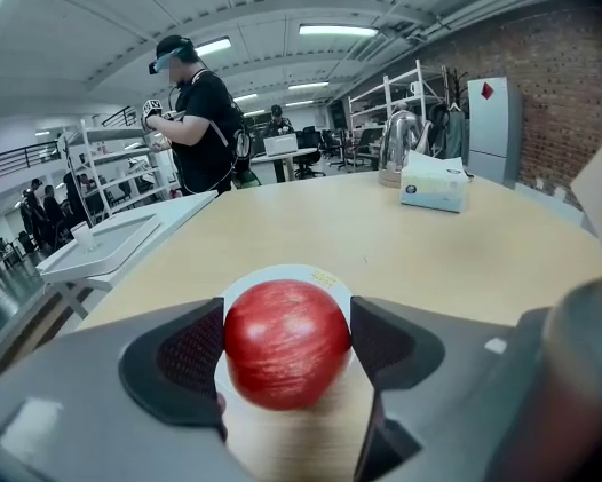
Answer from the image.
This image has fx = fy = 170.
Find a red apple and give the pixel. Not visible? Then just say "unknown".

x=287, y=341

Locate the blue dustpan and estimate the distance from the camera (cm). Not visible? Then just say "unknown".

unknown

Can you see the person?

Yes

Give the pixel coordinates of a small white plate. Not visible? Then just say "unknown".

x=311, y=275

